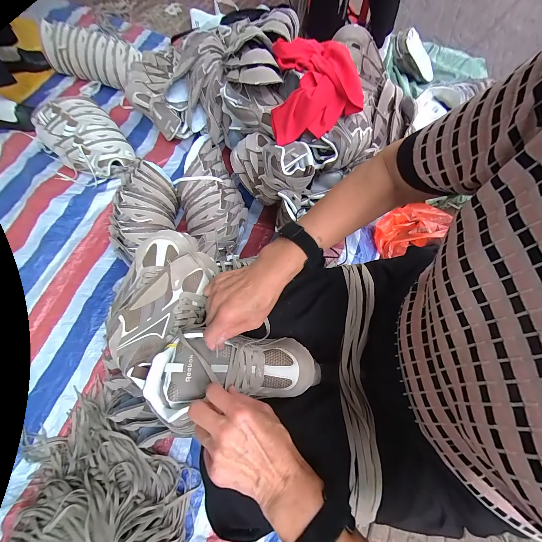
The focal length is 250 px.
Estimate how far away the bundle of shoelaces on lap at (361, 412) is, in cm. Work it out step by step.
Opposite edges: (354, 264), (365, 528)
Physical size ~ 40.3 cm
Size in pixels = sqrt((365 - 354)**2 + (528 - 264)**2) = 264 px
Depth = focal length * physical size / size in pixels = 250 * 40.3 / 264 = 38.2 cm
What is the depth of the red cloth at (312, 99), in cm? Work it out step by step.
Opposite edges: (317, 41), (317, 138)
Physical size ~ 23.9 cm
Size in pixels = 138 - 41 = 97 px
Depth = focal length * physical size / size in pixels = 250 * 23.9 / 97 = 61.6 cm
